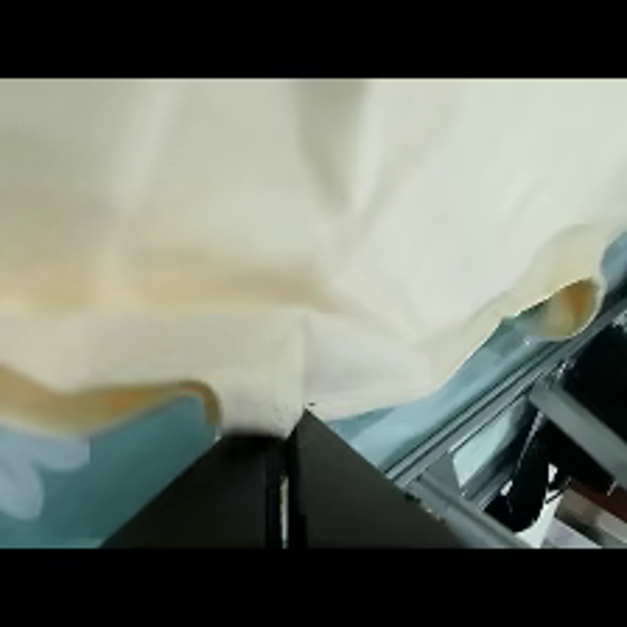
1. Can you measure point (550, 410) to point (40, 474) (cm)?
47.0 cm
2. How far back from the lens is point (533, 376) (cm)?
53.8 cm
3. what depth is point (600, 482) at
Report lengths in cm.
57.6 cm
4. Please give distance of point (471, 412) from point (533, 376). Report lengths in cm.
8.9 cm
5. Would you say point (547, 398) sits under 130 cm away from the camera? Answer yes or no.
Yes
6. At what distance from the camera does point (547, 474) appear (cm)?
61.2 cm
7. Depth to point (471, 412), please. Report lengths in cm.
48.1 cm
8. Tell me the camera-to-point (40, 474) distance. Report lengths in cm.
20.6 cm
